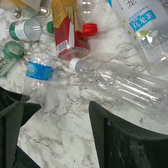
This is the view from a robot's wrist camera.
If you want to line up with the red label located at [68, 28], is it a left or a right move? right
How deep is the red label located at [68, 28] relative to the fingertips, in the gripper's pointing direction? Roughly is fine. 0.22 m
